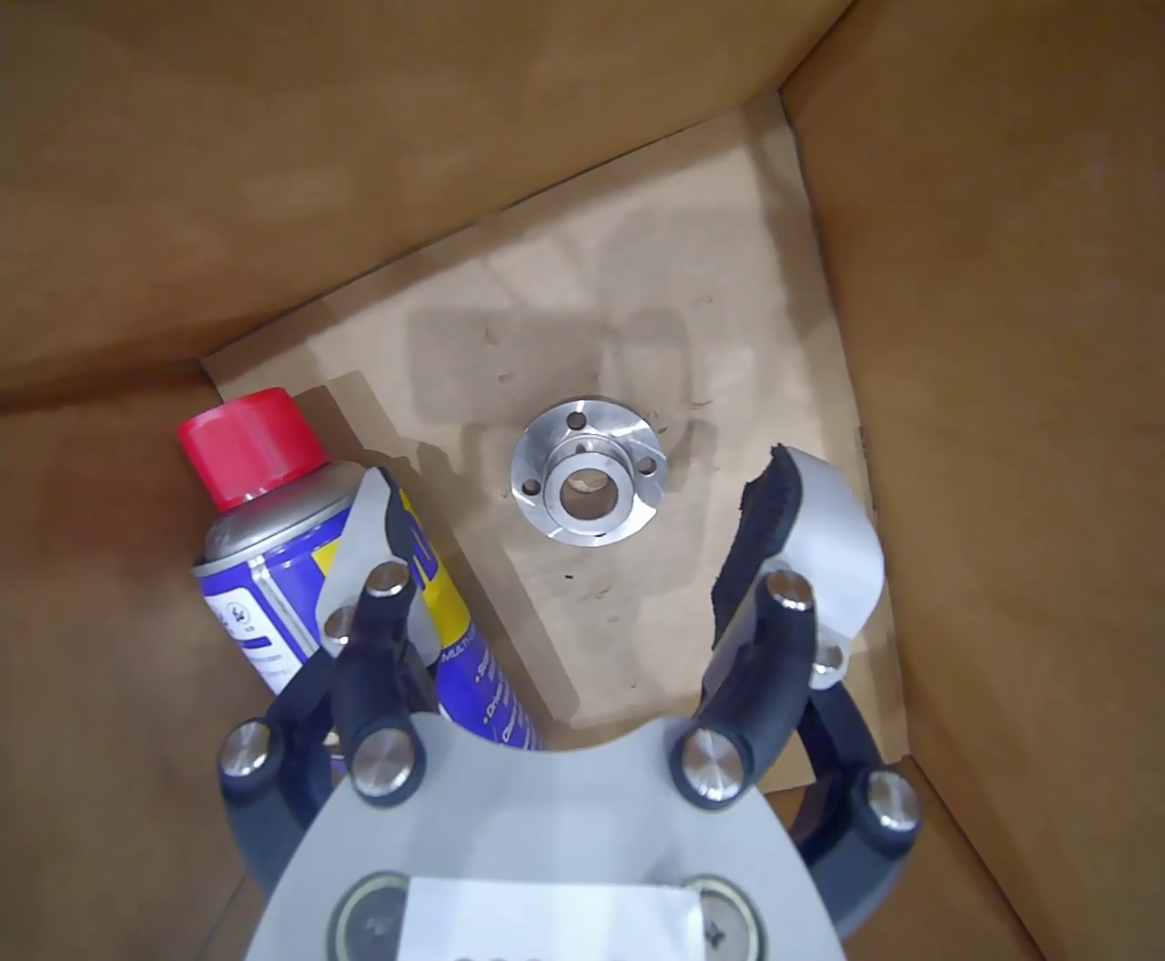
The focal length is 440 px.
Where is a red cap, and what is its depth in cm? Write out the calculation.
Position in the image: (248, 445)
Opposite edges: (230, 402), (273, 488)
Size in the image = sqrt((273 - 230)**2 + (488 - 402)**2) = 96 px
Physical size ~ 2.6 cm
Depth = focal length * physical size / size in the image = 440 * 2.6 / 96 = 11.9 cm
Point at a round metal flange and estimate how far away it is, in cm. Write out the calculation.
Position in the image: (588, 471)
Opposite edges: (516, 448), (661, 496)
Size in the image = sqrt((661 - 516)**2 + (496 - 448)**2) = 153 px
Physical size ~ 5.4 cm
Depth = focal length * physical size / size in the image = 440 * 5.4 / 153 = 15.5 cm
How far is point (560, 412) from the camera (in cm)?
15.0
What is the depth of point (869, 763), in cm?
6.7
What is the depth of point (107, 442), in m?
0.120
